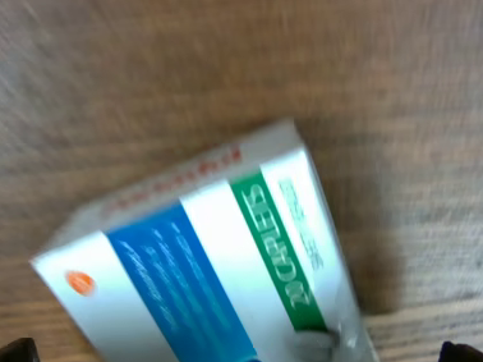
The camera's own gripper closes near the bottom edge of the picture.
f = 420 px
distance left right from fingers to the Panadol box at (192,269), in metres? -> left by 0.010 m
